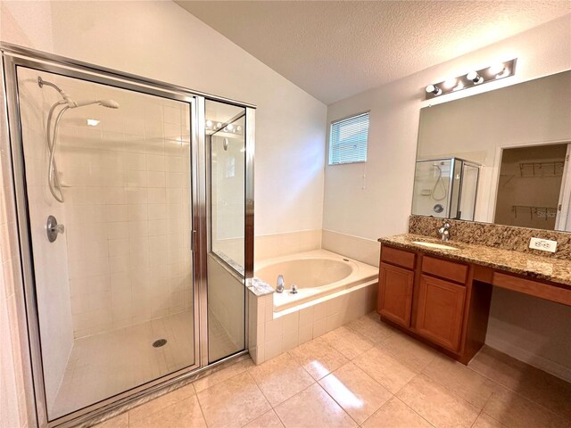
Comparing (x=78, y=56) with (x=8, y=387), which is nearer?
(x=8, y=387)

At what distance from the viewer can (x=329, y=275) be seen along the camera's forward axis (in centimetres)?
288

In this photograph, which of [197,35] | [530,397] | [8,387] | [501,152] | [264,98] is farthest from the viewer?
[264,98]

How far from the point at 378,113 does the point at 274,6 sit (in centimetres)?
146

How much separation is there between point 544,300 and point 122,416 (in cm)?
288

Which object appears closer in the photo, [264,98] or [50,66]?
[50,66]

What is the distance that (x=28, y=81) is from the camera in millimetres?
1172

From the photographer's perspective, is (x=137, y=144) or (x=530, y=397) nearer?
(x=530, y=397)

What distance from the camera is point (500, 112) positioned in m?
1.78

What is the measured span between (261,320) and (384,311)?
1.19 metres

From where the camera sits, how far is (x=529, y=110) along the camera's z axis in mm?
1655

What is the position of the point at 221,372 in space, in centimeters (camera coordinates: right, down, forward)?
(-46, 113, 165)

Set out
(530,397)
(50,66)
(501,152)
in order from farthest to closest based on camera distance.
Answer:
(501,152), (530,397), (50,66)

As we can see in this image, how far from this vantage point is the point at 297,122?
9.48 feet

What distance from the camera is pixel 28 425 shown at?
1.11m

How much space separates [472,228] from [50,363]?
3117mm

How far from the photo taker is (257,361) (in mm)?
1717

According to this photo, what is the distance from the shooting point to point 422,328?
1875 mm

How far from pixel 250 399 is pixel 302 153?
2523mm

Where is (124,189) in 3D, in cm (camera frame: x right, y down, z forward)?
(-144, -22, 206)

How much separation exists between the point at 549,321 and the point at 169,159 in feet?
10.8

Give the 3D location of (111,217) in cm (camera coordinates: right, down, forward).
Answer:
(-153, 3, 204)

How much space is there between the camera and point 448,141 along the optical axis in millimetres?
2084
